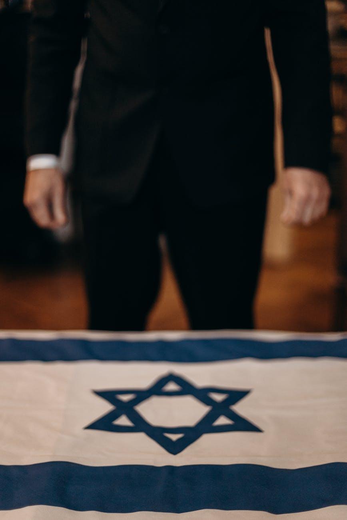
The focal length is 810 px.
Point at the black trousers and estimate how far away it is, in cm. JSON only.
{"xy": [190, 248], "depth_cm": 195.8}
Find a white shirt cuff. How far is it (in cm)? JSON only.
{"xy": [42, 161], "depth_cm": 189.1}
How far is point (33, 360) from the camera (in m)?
1.682
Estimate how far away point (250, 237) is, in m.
1.972
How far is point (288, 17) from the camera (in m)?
1.783
